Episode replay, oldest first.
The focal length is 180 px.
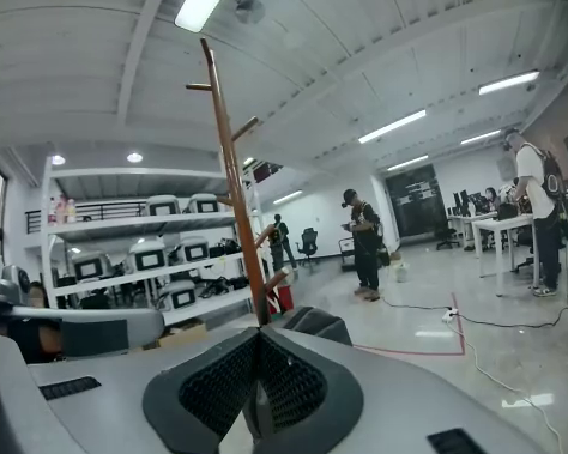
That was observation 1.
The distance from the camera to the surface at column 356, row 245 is 8.6 feet.
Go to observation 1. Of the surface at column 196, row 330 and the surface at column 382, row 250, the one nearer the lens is the surface at column 196, row 330.
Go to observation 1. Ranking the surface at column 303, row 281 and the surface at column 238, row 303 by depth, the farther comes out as the surface at column 303, row 281.
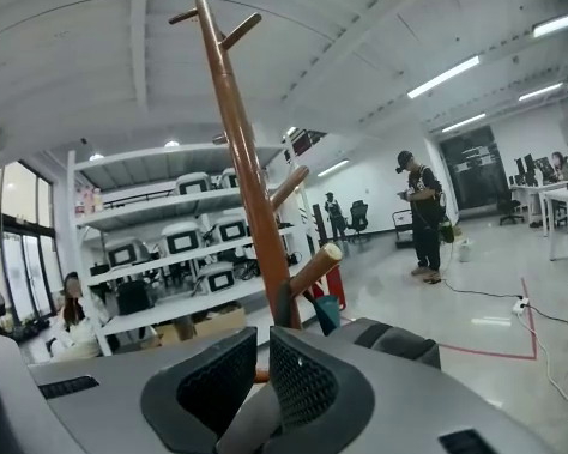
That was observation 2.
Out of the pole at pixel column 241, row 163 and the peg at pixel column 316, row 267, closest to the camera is the peg.
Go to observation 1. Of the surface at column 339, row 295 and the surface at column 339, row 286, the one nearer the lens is the surface at column 339, row 295.
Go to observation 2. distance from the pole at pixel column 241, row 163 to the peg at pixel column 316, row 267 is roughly 0.5 feet
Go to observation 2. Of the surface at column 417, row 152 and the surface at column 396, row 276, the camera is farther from the surface at column 417, row 152.
